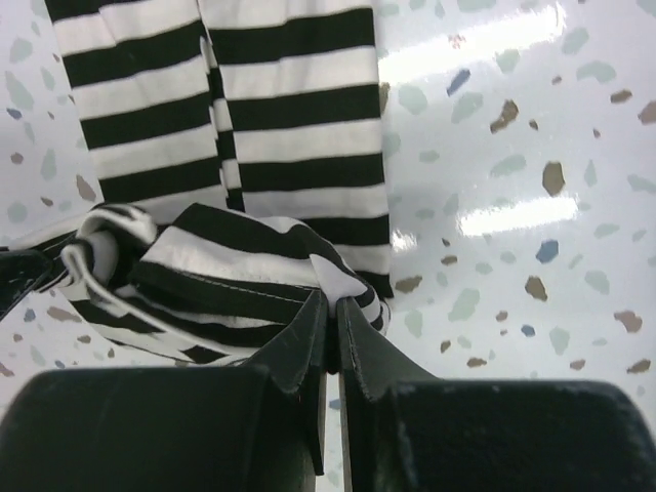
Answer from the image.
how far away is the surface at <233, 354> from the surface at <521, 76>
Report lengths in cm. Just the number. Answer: 21.1
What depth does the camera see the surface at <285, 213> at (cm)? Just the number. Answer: 27.0
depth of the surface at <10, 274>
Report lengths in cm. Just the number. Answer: 18.4
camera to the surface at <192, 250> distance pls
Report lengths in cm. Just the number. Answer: 16.6
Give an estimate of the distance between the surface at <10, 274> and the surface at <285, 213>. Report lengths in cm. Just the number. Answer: 14.9
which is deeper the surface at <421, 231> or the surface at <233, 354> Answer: surface at <421, 231>
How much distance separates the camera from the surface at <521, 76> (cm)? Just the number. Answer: 22.3
